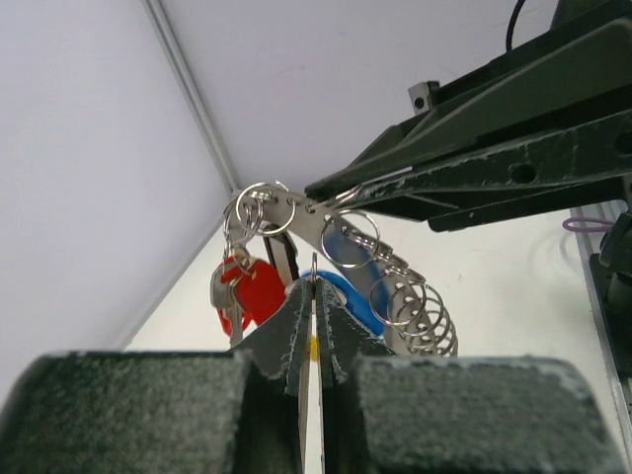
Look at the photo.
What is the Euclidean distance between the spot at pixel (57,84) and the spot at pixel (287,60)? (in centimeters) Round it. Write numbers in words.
thirty-eight centimetres
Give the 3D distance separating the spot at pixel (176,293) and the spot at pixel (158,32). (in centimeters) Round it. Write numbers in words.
fifty-two centimetres
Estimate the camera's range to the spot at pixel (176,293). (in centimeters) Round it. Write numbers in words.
seventy-five centimetres
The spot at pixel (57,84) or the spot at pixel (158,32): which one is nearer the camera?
the spot at pixel (57,84)
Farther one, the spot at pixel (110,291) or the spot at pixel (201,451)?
the spot at pixel (110,291)
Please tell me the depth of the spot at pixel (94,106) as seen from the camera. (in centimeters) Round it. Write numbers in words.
sixty-four centimetres
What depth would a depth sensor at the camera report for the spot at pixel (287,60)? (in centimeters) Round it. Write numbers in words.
seventy-two centimetres
